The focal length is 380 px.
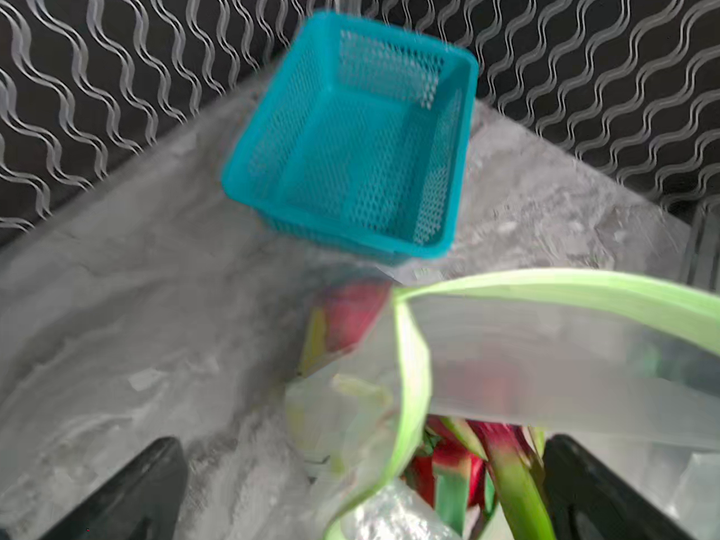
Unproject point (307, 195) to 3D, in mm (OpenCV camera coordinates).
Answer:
(-75, -103, 539)

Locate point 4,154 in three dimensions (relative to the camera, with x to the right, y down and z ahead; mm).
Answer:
(-398, -123, 425)

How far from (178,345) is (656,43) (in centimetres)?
72.2

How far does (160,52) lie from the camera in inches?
19.73

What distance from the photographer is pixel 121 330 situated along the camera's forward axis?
0.434m

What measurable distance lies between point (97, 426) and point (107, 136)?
0.345m

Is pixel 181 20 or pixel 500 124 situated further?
pixel 500 124

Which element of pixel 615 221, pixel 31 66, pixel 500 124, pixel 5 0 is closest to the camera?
pixel 5 0

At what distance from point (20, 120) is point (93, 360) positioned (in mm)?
262

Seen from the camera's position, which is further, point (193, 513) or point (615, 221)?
point (615, 221)

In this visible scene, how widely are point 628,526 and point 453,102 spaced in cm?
57.7

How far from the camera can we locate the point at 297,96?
538mm

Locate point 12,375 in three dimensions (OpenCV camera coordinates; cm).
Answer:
(-35.9, 10.2, 40.3)

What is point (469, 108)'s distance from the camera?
1.633 feet

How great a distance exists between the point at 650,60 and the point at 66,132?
787 mm

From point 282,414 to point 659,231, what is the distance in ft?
2.095

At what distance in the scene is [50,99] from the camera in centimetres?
42.9

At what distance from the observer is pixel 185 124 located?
57.4 cm

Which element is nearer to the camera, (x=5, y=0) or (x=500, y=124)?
(x=5, y=0)

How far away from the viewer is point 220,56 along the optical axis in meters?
0.583

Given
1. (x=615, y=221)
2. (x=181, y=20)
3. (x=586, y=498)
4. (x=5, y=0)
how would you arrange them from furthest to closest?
(x=615, y=221) → (x=181, y=20) → (x=5, y=0) → (x=586, y=498)

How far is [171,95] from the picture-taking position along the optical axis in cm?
55.1

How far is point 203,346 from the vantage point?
435 millimetres
